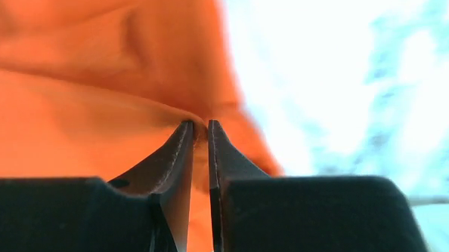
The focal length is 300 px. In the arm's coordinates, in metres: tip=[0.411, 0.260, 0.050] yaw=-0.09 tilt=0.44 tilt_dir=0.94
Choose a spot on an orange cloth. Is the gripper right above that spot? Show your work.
Orange cloth: at (97, 50)
Where the gripper would land: (192, 101)
Offset right in the image ~ -0.045 m
Offset up in the image ~ 0.034 m
Image right, in the arm's axes = (cos(yaw), sin(yaw)) = (cos(-0.09), sin(-0.09)) = (0.996, -0.090)
Image up, in the arm's axes = (-sin(yaw), cos(yaw)) = (0.090, 0.996)
Move = offset right * image right + offset up * image up = -0.045 * (0.996, -0.090) + 0.034 * (0.090, 0.996) = (-0.042, 0.038) m
New position = tip + move = (0.411, 0.260) + (-0.042, 0.038) = (0.369, 0.298) m
Length of the move = sqrt((-0.042)**2 + 0.038**2) = 0.057 m
Lined up (within 0.02 m)? 0.057 >= 0.02, so no
